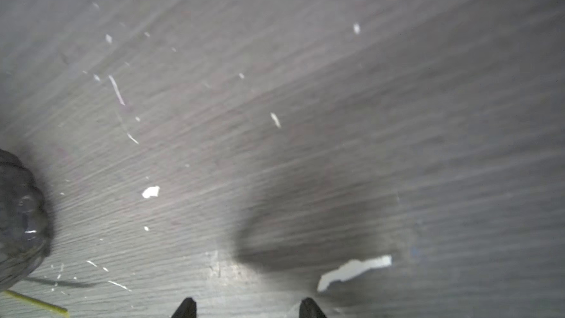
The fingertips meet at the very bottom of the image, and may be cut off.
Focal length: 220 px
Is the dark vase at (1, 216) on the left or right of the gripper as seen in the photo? left
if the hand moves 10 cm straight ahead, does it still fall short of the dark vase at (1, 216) Nope
